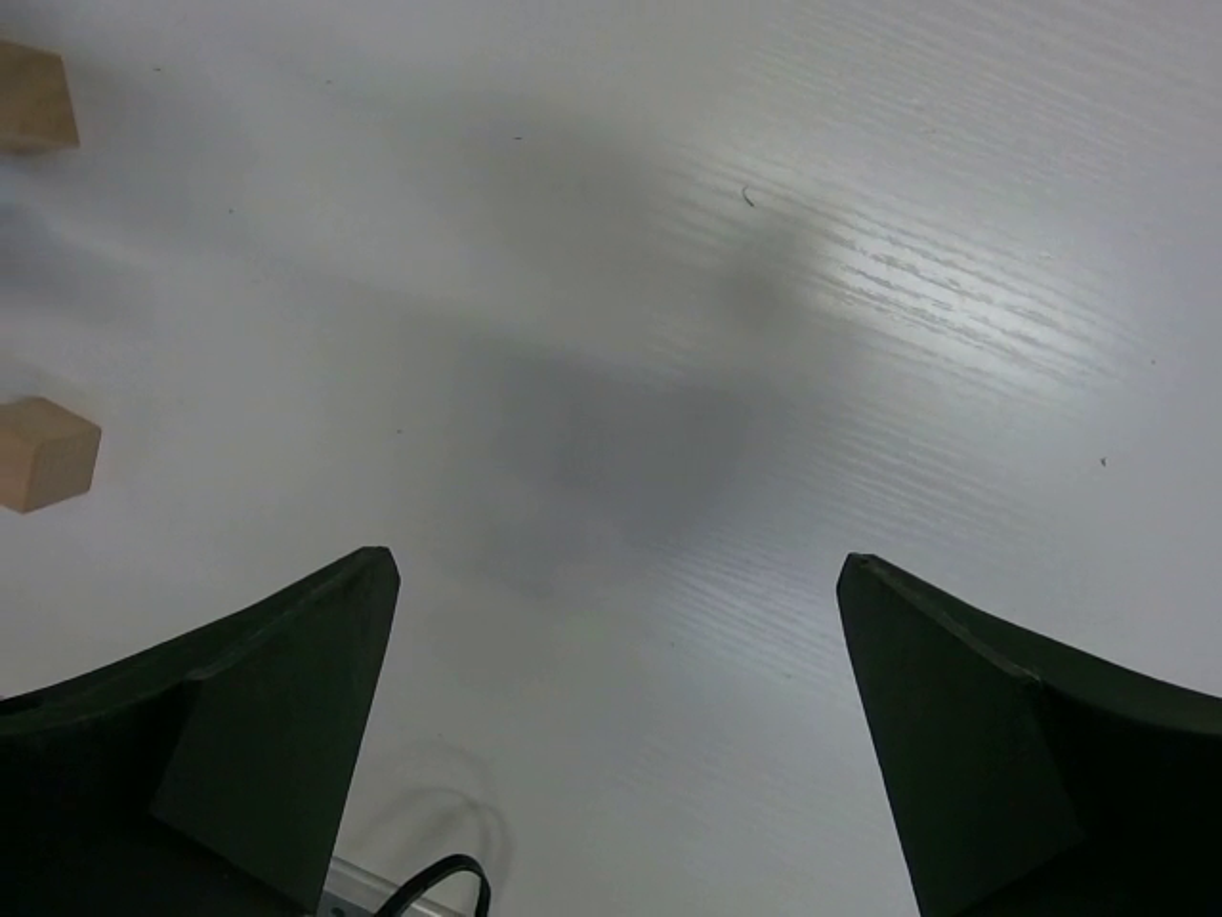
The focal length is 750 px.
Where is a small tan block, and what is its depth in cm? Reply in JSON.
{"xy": [48, 444], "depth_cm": 27.4}
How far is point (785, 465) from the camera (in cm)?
24.8
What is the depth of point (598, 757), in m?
0.29
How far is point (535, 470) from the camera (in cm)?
26.5
